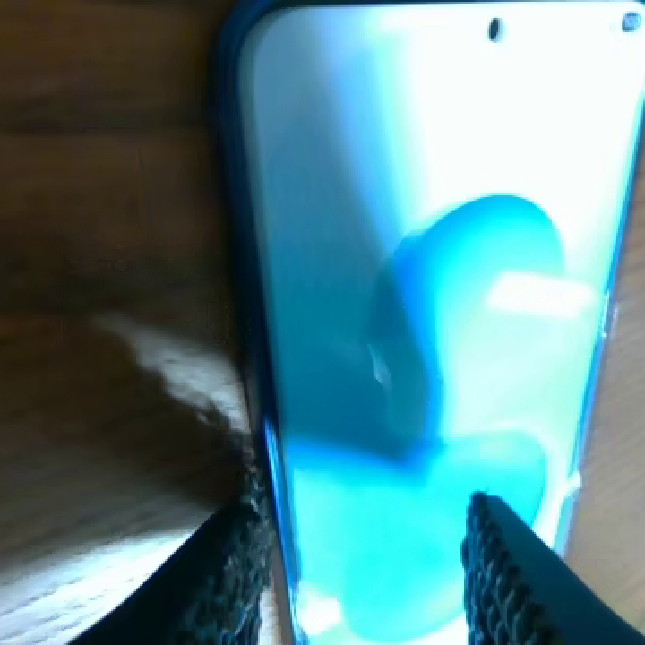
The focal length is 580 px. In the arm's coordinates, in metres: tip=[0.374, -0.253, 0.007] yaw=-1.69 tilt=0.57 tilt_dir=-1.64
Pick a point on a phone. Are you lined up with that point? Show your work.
Phone: at (430, 124)
Spot straight below the gripper: (341, 503)
Error right in the image ≈ 0.013 m
Error up in the image ≈ 0.062 m
Image right, in the arm's axes = (cos(yaw), sin(yaw)) = (cos(-1.69), sin(-1.69)) = (-0.119, -0.993)
Image up, in the arm's axes = (-sin(yaw), cos(yaw)) = (0.993, -0.119)
Move = error right · image right + error up · image up = 0.013 · (-0.119, -0.993) + 0.062 · (0.993, -0.119) = (0.060, -0.020) m
Target = tip + move = (0.374, -0.253) + (0.060, -0.020) = (0.434, -0.273) m
Length of the move = √(0.060² + (-0.020)²) = 0.063 m
Lined up (within 0.02 m)? 0.063 ≥ 0.02, so no
